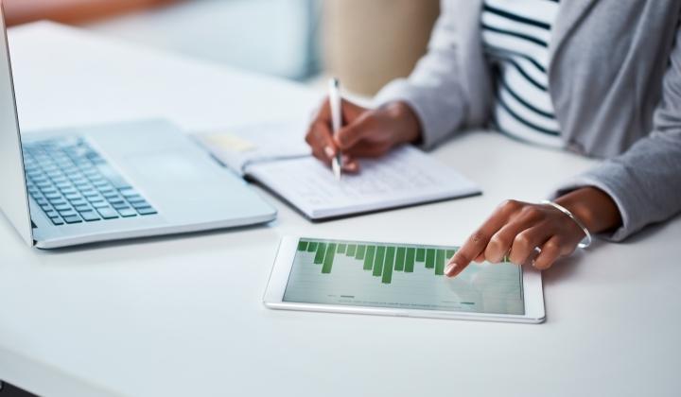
<question>How far does the tablet seen at column 399, row 282 lie from the point of view of this shot?
A. 6.3 ft
B. 10.2 ft
C. 3.8 ft
D. 2.3 ft</question>
<answer>C</answer>
<question>So is the white pen seen at column 336, row 121 further from the camera than 2 ft, would you say?
A. Yes
B. No</question>
<answer>A</answer>
<question>I'd like the distance from the camera to the laptop keyboard seen at column 78, row 183.
A. 13.5 ft
B. 7.6 ft
C. 4.2 ft</question>
<answer>C</answer>
<question>What is the distance between the camera and the notebook seen at column 321, row 185?
A. 2.4 ft
B. 4.4 ft</question>
<answer>B</answer>
<question>camera to the bracelet seen at column 577, row 221 distance pls
A. 5.9 ft
B. 4.0 ft</question>
<answer>B</answer>
<question>Would pixel column 567, row 112 be more than 6 ft from the camera in this shot?
A. No
B. Yes</question>
<answer>A</answer>
